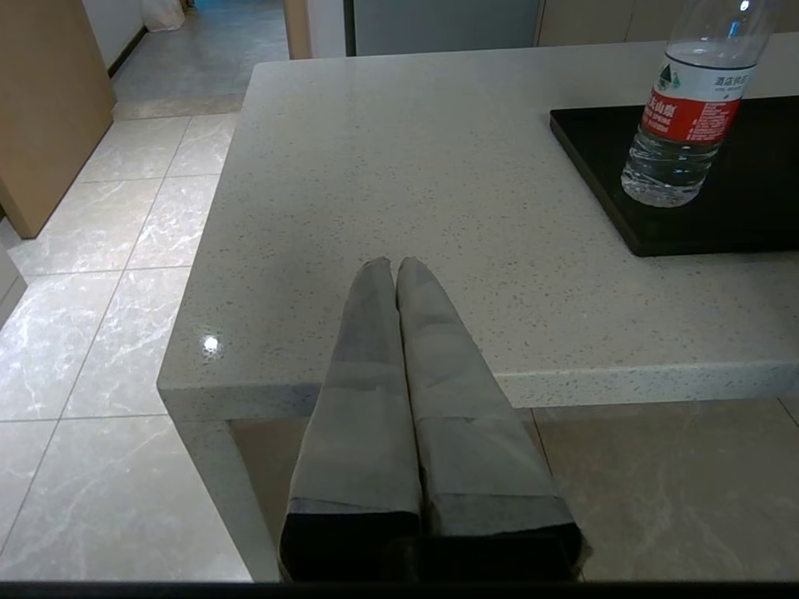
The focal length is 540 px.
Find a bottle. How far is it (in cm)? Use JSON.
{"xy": [722, 30], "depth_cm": 39.0}
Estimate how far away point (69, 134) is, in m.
2.356
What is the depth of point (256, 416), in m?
0.381
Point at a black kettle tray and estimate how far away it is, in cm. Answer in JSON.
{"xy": [770, 206], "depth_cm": 47.5}
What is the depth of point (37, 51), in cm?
213.8
